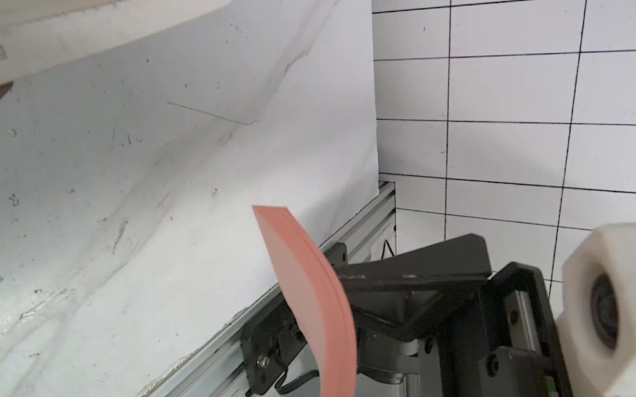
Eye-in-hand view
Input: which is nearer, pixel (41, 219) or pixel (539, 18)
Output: pixel (41, 219)
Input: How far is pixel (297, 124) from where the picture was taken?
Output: 44.9 centimetres
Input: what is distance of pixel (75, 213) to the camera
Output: 25.3 centimetres
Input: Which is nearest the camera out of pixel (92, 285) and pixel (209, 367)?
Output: pixel (92, 285)
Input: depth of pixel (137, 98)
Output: 28.5 centimetres
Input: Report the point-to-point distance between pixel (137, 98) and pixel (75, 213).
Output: 7.6 centimetres
